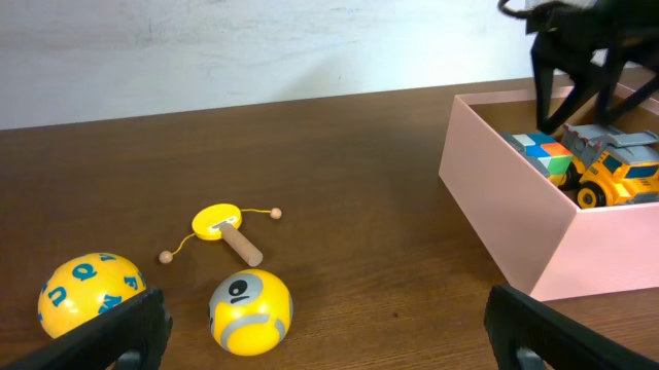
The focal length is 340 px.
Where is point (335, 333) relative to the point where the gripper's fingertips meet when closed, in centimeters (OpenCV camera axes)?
(0.4, 7.8, 15.8)

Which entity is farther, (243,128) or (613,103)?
(243,128)

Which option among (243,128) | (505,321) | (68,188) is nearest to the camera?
(505,321)

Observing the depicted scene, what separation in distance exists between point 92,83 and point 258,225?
40.8 cm

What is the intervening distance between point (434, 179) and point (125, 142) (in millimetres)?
446

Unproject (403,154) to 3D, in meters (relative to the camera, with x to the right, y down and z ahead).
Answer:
(0.098, -0.042, 0.453)

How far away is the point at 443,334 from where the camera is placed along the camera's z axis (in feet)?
0.821

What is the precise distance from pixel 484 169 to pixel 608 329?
153mm

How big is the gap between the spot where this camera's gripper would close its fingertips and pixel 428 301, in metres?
0.205

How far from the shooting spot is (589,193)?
33.8 cm

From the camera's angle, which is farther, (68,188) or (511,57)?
(511,57)

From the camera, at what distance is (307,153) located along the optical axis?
46.1 cm

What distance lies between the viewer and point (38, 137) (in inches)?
20.35

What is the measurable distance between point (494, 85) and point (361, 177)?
408 millimetres

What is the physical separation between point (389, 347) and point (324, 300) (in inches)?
2.47

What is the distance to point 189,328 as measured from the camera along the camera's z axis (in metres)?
0.259

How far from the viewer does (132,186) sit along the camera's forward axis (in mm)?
409

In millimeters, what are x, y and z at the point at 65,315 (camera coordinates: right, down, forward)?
(-169, 82, 210)

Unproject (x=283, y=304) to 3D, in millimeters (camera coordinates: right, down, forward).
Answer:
(-32, 80, 225)

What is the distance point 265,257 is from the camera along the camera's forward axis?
12.36 inches

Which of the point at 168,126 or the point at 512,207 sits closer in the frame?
the point at 512,207

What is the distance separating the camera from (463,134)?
1.117 feet

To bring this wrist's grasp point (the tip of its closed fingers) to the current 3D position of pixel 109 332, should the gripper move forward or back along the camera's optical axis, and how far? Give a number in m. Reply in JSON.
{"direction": "back", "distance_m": 0.025}

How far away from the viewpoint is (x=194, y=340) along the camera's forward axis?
0.251 metres

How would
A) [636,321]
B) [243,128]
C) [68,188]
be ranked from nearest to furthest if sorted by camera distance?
1. [636,321]
2. [68,188]
3. [243,128]

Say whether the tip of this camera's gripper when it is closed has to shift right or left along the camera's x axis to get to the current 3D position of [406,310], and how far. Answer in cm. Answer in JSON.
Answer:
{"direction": "right", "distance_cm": 6.1}

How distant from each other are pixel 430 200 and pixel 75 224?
1.275ft
